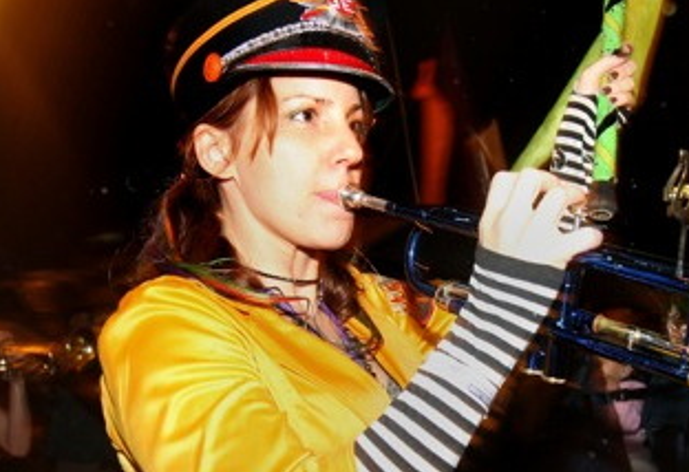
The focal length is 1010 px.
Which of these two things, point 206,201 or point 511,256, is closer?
point 511,256

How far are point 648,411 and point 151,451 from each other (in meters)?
3.19

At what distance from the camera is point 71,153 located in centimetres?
928

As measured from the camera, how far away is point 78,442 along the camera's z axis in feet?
21.8

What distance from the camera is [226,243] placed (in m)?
2.22

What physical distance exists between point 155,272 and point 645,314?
227 centimetres

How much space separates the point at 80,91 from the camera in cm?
852

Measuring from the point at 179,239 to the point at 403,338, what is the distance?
573mm

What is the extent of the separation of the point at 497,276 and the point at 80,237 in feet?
27.3

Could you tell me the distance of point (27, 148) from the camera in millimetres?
9338

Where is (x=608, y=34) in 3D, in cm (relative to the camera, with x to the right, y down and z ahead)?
(62, -47, 237)

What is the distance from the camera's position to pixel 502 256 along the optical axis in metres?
1.64

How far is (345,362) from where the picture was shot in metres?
2.07

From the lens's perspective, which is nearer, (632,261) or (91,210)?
(632,261)

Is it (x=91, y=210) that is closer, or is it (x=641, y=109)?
(x=641, y=109)

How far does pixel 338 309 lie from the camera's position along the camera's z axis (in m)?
2.32

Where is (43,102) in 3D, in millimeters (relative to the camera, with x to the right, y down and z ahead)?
(-2514, -1103, 8912)

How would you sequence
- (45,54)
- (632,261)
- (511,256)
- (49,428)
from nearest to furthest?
(511,256), (632,261), (49,428), (45,54)

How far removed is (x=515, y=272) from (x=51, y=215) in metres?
8.39

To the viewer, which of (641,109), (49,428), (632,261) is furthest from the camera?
(49,428)

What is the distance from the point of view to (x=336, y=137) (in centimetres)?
211

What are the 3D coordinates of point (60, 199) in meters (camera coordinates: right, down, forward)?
(-2.55, -0.31, 9.49)

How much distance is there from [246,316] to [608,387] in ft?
8.51
